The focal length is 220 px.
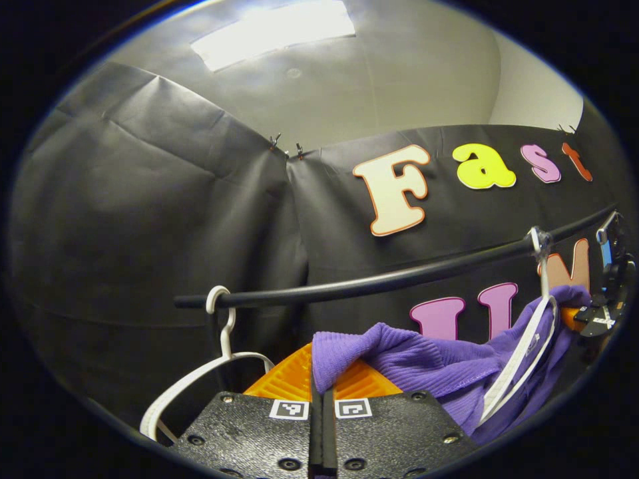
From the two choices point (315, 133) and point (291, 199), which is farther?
point (315, 133)

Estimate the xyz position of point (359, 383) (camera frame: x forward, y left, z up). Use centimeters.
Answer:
(8.3, -2.0, -8.3)

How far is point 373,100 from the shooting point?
1306 millimetres

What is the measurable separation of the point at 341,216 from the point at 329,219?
41 mm

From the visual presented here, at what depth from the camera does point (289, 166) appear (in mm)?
833

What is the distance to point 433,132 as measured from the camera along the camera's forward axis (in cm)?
64.5

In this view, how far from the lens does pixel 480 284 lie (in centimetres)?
43.5

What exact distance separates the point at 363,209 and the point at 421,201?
0.175 m

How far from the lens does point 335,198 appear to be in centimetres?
67.6

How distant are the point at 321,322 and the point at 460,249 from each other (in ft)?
1.416

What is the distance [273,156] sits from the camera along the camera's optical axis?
0.720 meters

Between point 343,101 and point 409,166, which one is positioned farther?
point 343,101

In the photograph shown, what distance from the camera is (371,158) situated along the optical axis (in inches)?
27.37

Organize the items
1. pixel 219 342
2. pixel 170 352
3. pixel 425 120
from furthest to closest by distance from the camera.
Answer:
pixel 425 120
pixel 170 352
pixel 219 342

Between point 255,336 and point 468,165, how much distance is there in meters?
0.807

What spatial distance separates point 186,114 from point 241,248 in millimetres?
428

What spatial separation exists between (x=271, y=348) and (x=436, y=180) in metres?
0.687

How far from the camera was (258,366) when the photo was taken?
36.1 cm

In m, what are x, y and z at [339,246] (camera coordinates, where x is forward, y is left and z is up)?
(0.604, -0.056, -0.023)

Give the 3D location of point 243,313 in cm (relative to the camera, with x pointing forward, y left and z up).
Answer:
(37.7, 14.9, -16.3)

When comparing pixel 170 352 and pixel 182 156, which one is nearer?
pixel 170 352

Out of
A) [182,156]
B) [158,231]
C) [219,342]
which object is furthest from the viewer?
[182,156]

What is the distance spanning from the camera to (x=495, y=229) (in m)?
0.436
